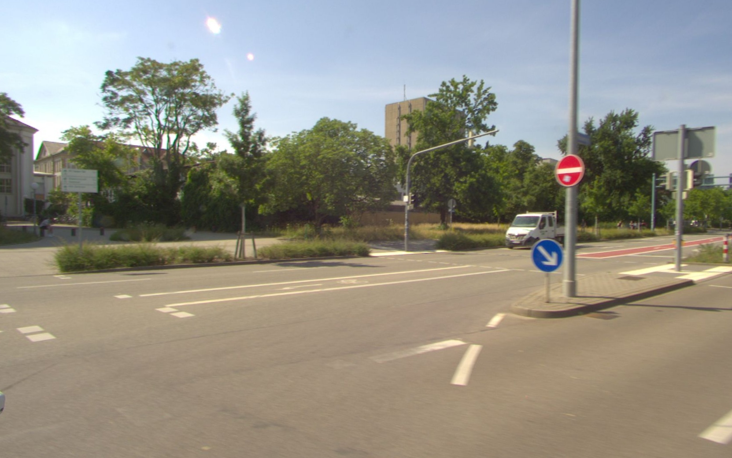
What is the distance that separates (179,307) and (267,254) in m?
10.7

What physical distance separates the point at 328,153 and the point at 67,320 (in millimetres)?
20034

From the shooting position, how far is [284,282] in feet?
39.3

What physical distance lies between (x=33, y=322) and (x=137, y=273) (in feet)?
25.2

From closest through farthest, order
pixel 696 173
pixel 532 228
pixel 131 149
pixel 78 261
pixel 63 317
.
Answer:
pixel 63 317
pixel 696 173
pixel 78 261
pixel 532 228
pixel 131 149

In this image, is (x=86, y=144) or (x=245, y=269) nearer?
(x=245, y=269)

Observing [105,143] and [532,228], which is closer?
[532,228]

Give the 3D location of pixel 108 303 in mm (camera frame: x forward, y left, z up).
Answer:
(8816, 5081, -1424)

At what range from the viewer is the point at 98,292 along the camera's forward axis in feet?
34.1

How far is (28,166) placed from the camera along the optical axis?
7979 cm

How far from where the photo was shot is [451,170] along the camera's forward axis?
37.6 m

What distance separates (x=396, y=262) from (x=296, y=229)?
16.8 meters

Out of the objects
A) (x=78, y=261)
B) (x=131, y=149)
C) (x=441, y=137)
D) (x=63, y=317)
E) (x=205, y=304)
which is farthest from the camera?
(x=131, y=149)

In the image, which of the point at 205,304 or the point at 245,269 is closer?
the point at 205,304

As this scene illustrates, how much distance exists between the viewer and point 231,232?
116ft

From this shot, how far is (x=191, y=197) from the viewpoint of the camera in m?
39.9

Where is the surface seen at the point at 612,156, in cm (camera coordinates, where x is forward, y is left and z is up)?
(6439, -3785, 1068)

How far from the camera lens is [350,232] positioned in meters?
31.4

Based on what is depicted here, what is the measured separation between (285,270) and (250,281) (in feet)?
10.1

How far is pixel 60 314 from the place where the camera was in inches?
307

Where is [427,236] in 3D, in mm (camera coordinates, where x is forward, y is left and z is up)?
(34277, -4933, -588)

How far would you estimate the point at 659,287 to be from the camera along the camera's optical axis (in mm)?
9645

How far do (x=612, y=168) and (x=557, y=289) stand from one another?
2559 inches
